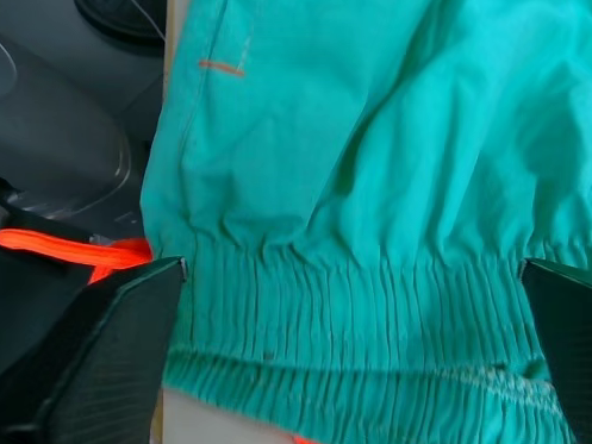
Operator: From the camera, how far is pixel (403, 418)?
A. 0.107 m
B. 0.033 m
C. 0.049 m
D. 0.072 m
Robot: A. 0.107 m
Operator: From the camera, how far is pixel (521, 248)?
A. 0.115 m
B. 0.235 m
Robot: A. 0.115 m
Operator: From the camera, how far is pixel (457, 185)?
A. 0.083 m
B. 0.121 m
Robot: B. 0.121 m
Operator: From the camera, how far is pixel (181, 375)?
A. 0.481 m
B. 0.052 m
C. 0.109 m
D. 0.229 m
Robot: C. 0.109 m
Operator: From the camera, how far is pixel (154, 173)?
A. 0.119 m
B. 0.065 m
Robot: A. 0.119 m
